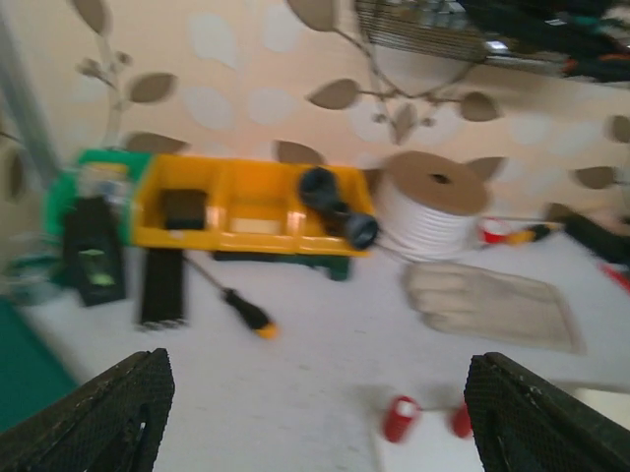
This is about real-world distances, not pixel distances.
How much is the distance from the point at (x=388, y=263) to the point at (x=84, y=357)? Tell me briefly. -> Looks like 440 mm.
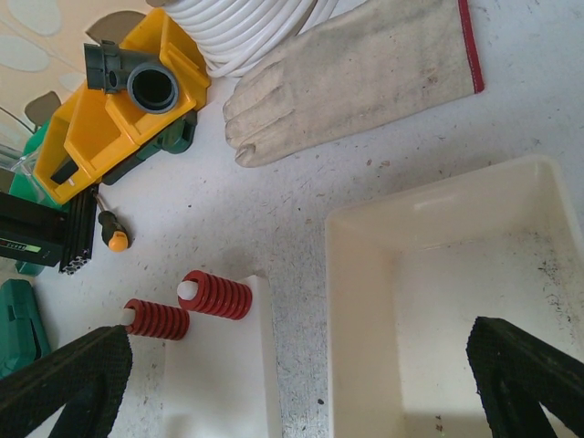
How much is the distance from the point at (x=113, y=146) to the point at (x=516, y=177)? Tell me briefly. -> Looks like 511 mm.
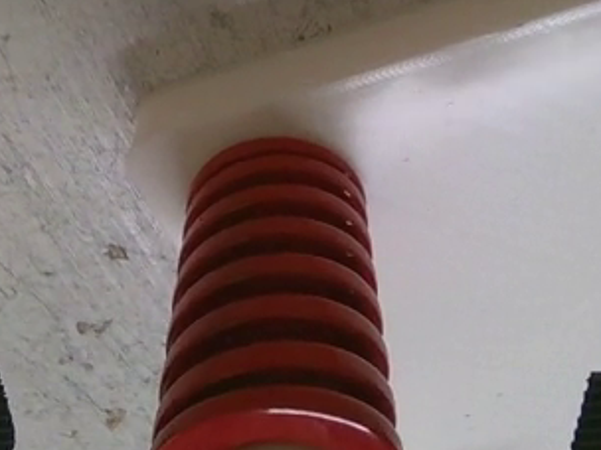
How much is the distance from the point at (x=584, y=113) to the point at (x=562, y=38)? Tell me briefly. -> Looks like 15 mm.
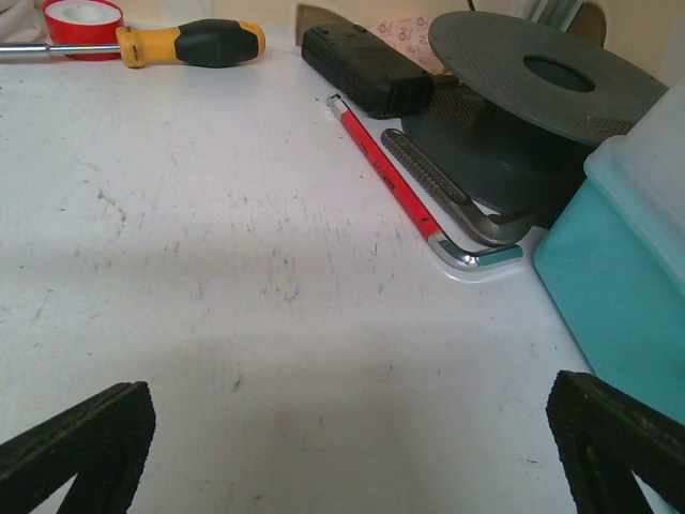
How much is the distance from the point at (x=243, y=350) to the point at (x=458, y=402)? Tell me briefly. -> Looks like 97 mm.
